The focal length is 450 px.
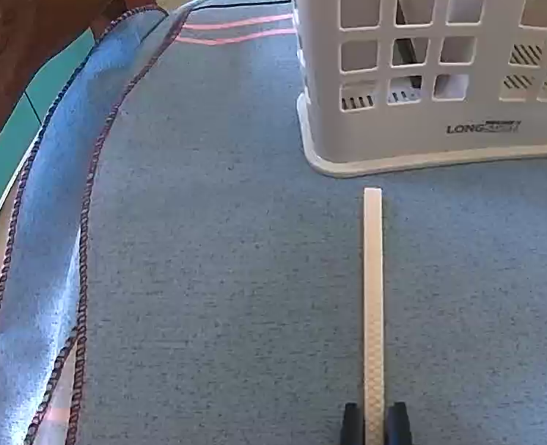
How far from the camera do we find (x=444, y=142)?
183mm

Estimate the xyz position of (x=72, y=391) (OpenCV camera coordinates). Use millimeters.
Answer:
(-76, 56, 146)

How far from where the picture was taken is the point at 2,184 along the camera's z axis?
36.06 inches

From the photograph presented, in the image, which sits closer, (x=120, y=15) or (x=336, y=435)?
(x=336, y=435)

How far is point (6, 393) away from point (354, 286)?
0.480 ft

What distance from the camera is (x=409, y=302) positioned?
0.492 ft

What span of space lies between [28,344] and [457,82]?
19.9 cm

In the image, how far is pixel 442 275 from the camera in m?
0.154

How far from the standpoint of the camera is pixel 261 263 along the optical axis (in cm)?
16.8

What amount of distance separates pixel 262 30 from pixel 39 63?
13.7cm

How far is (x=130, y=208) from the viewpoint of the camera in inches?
7.32

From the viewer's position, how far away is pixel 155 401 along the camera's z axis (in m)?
0.140

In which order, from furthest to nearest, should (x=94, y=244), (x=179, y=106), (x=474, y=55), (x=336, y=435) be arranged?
(x=179, y=106) > (x=94, y=244) > (x=474, y=55) > (x=336, y=435)

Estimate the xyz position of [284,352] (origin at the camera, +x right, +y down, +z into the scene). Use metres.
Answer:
(0.003, 0.043, 0.145)

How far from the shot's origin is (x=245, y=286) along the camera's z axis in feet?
0.535

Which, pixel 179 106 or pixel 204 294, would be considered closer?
pixel 204 294

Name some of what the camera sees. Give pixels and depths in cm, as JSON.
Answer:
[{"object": "utensil basket", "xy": [466, 1], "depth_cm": 13.2}]

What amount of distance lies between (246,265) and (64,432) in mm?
92
